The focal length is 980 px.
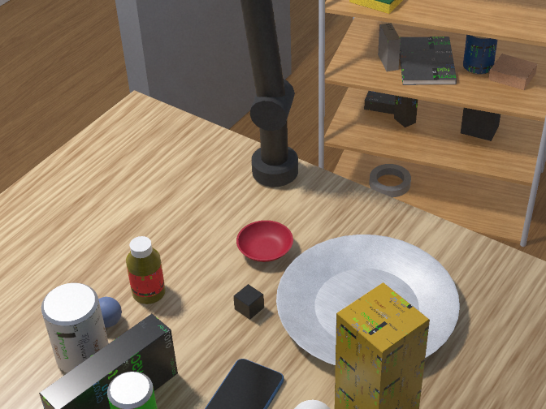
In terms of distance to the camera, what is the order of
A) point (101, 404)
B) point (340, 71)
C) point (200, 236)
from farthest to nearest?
point (340, 71) > point (200, 236) > point (101, 404)

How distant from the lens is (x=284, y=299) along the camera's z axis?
1.369 m

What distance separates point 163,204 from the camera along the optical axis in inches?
60.90

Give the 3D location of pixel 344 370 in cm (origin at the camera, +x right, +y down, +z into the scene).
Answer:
(8.5, 19.7, 115.9)

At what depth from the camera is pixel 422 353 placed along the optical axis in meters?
1.133

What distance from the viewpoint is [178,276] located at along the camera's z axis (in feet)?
4.698

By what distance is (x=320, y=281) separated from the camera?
55.42 inches

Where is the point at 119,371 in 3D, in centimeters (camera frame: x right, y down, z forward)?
(-18.9, 20.6, 120.2)

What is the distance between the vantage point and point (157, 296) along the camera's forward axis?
4.562ft

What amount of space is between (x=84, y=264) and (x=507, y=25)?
1.183 meters

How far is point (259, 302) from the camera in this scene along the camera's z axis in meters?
1.364

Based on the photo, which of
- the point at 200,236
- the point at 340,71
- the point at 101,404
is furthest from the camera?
the point at 340,71

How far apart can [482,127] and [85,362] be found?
154.6cm

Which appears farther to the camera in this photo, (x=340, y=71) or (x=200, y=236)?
(x=340, y=71)

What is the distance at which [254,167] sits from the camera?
156.0 cm

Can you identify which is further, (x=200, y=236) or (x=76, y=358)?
(x=200, y=236)

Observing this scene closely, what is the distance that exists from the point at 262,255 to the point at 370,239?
16.2 cm

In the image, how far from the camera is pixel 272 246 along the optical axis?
1466 mm

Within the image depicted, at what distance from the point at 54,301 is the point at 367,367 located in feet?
1.381

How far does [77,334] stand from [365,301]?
381 mm

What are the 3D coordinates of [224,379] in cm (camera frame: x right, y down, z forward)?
(-6.4, 23.0, 128.3)

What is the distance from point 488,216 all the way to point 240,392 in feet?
4.838
